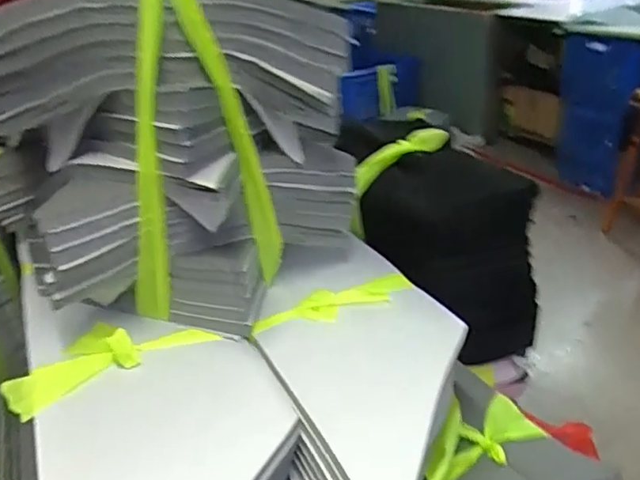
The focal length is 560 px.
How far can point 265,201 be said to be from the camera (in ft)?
2.44

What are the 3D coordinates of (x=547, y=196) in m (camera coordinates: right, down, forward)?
(1.019, -0.192, 2.456)

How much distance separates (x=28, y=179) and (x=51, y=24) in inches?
11.74

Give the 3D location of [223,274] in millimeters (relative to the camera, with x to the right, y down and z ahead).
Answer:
(-122, 46, 716)

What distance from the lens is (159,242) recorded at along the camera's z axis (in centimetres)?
70.0

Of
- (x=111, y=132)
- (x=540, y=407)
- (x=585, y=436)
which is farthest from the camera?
(x=540, y=407)

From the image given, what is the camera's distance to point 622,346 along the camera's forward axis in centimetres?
186.2

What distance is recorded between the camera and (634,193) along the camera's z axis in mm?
2320

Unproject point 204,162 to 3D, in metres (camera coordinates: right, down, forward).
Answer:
(-0.128, -0.085, 0.639)

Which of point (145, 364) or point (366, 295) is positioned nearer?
point (145, 364)

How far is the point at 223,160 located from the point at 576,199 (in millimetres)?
2157

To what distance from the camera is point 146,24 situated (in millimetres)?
650

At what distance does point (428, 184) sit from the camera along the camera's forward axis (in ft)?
3.11

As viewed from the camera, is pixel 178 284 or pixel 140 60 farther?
pixel 178 284

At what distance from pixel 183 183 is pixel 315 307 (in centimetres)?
24.2

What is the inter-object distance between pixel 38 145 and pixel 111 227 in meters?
0.27

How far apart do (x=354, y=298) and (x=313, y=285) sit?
0.364ft

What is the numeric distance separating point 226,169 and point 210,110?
7.6cm

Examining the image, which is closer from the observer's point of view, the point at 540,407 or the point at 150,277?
the point at 150,277

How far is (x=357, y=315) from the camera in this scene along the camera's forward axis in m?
0.76

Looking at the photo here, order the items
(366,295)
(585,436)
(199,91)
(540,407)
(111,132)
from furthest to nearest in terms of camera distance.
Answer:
1. (540,407)
2. (585,436)
3. (366,295)
4. (111,132)
5. (199,91)

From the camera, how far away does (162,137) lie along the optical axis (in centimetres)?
64.2

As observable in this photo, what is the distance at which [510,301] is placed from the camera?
1.02 m
